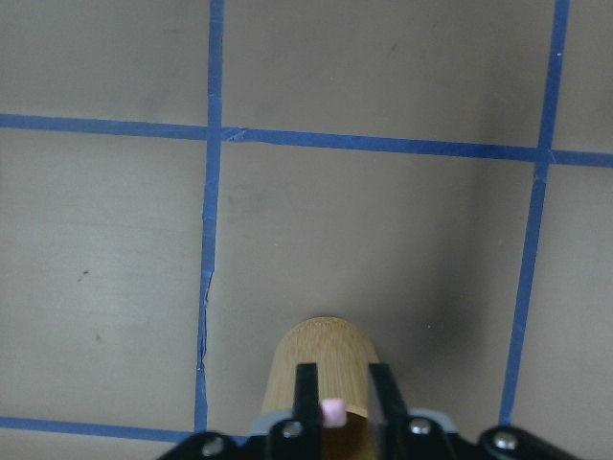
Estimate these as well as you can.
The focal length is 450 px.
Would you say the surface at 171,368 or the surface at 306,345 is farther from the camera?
The surface at 171,368
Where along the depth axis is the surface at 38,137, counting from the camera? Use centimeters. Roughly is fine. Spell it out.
Thirty-two centimetres
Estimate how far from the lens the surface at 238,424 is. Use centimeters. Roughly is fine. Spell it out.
Thirty-five centimetres
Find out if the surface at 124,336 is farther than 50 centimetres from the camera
No
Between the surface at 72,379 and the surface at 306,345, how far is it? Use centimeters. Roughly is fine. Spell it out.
Twenty centimetres
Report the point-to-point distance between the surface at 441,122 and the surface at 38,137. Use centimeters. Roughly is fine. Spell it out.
Twenty-nine centimetres
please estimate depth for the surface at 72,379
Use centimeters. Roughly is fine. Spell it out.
Thirty-five centimetres
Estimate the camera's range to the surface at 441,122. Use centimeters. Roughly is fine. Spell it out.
Thirty-one centimetres
